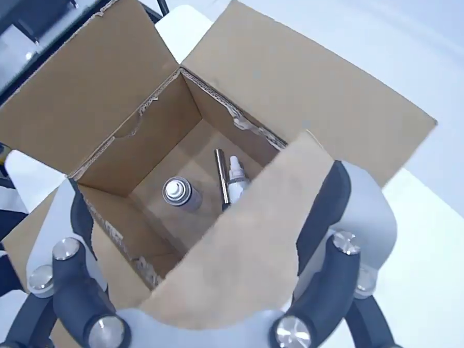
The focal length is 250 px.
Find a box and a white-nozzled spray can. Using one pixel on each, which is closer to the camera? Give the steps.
Box: pixel (112, 112), depth ≈ 34.0 cm
White-nozzled spray can: pixel (179, 192), depth ≈ 41.8 cm
Compare the depths: 34.0 < 41.8
Answer: box
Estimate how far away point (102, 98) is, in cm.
31.9
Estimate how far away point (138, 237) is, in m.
0.377
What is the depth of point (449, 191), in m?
0.947
